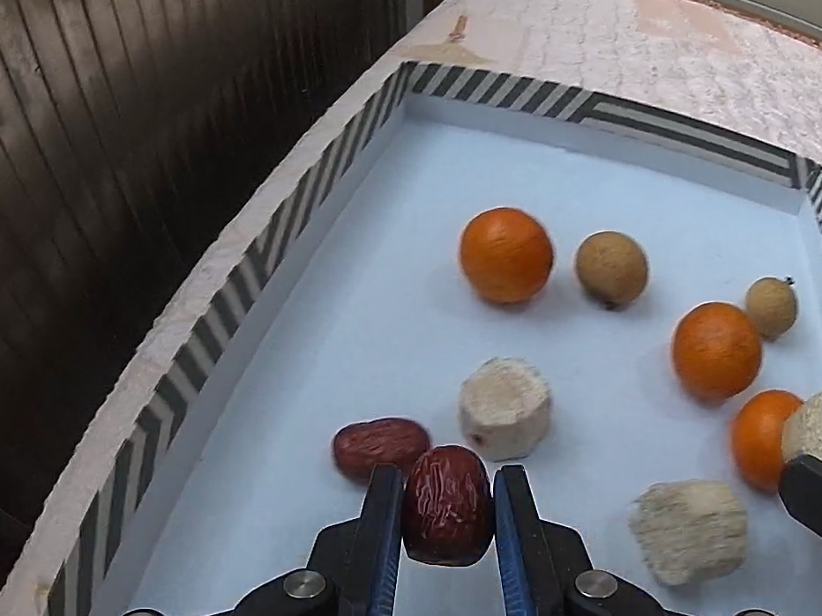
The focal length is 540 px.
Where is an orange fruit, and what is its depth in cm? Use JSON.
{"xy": [507, 254], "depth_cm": 17.4}
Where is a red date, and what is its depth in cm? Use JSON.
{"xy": [449, 520], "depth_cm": 10.9}
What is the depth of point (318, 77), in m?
0.517
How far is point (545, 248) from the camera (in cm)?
17.9
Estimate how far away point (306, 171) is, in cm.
18.6
